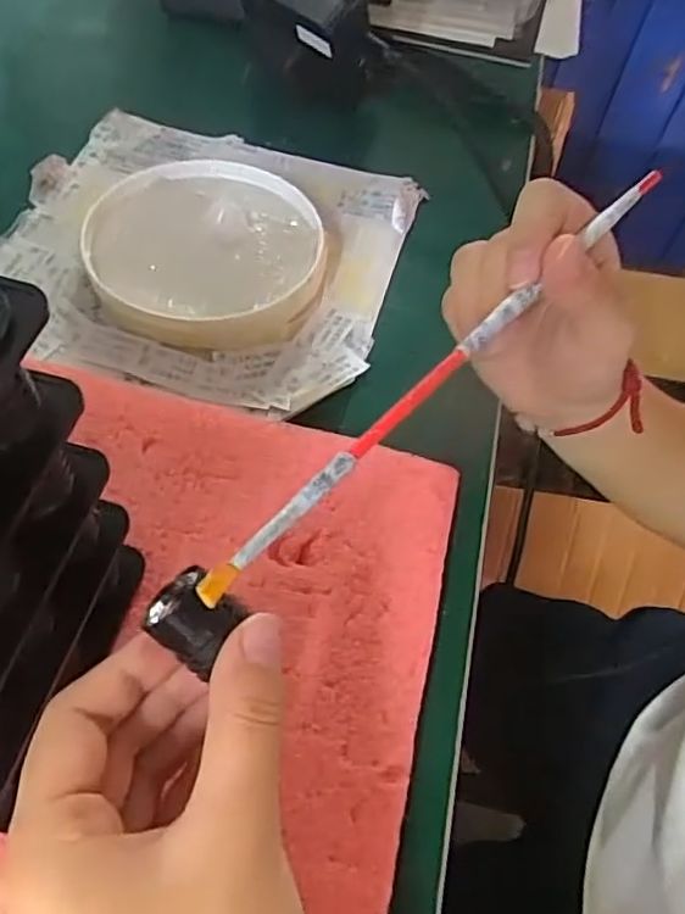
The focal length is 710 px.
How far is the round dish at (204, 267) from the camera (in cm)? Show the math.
Opposite edges: (79, 251), (330, 251)
Real size parallel to the image plane ≈ 13.0 cm
Size in pixels = 330 - 79 = 251 px
Distance = focal length * real size / size in pixels = 710 * 13.0 / 251 = 36.8 cm
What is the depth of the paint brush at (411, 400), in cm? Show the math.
Opposite edges: (200, 599), (651, 171)
Real size parallel to the image plane ≈ 21.4 cm
Size in pixels = sqrt((651 - 200)^2 + (599 - 171)^2) = 622 px
Distance = focal length * real size / size in pixels = 710 * 21.4 / 622 = 24.4 cm
